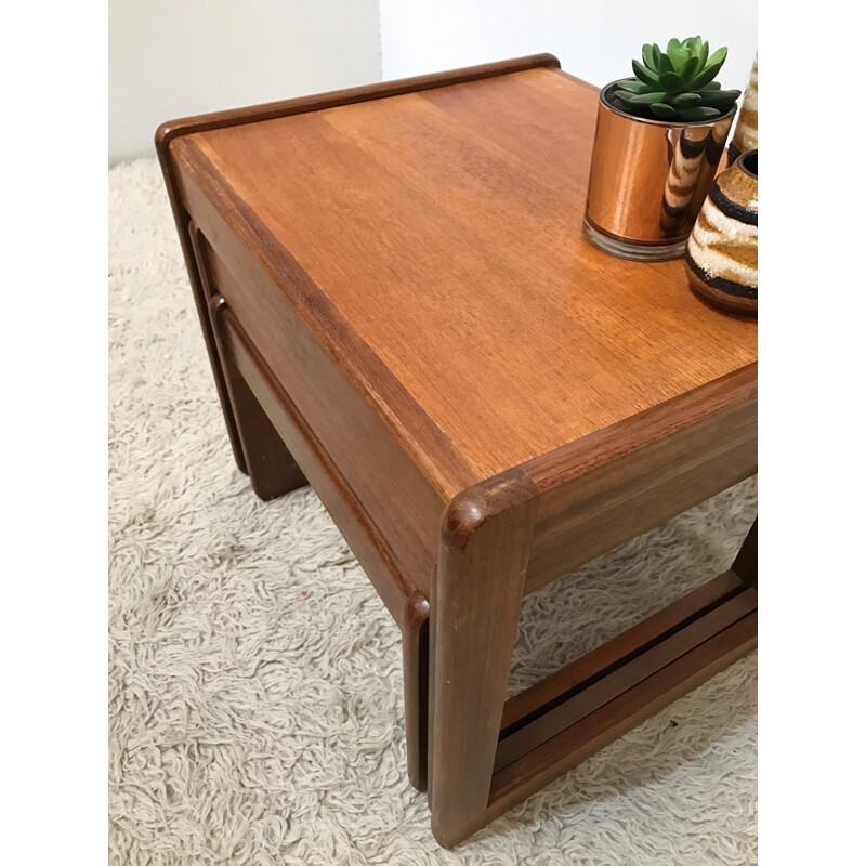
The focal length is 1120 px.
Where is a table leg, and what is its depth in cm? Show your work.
Location: (473, 642)
Opposite edges: (447, 843), (499, 476)
Size in the image = √((499 − 447)² + (843 − 476)²) = 371 px
Actual size ≈ 26.1 cm
Depth = focal length × actual size / size in the image = 1120 × 26.1 / 371 = 78.8 cm
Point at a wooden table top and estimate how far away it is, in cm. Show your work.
Location: (474, 263)
Opposite edges: (197, 133), (682, 393)
Size in the image = √((682 − 197)² + (393 − 133)²) = 550 px
Actual size ≈ 45.0 cm
Depth = focal length × actual size / size in the image = 1120 × 45.0 / 550 = 91.6 cm
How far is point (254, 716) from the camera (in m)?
1.151
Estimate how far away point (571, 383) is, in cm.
80.4
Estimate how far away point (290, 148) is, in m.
1.073
